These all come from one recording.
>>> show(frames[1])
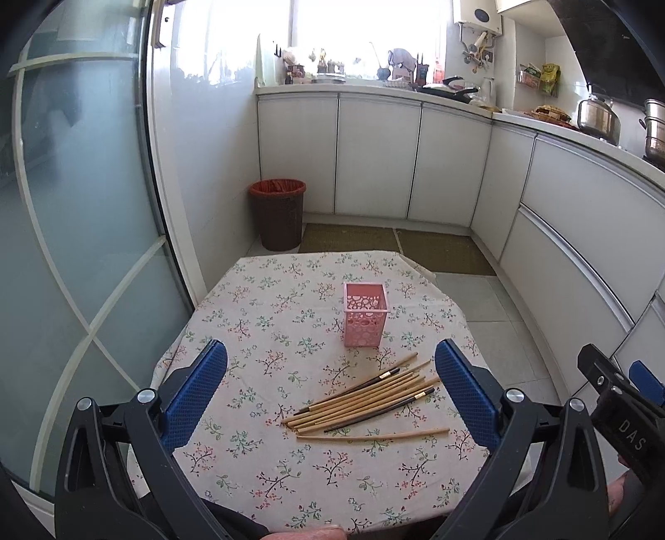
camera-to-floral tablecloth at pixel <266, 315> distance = 52 centimeters
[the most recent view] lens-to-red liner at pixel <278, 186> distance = 122 centimeters
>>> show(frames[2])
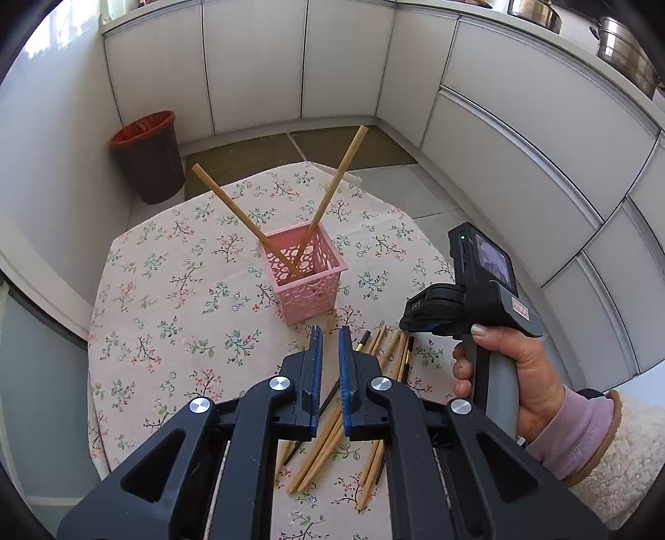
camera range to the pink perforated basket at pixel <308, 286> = 26 centimeters
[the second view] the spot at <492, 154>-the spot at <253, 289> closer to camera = the spot at <253, 289>
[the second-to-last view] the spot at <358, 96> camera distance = 99 centimeters
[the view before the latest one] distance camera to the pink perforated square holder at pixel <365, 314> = 42 centimeters
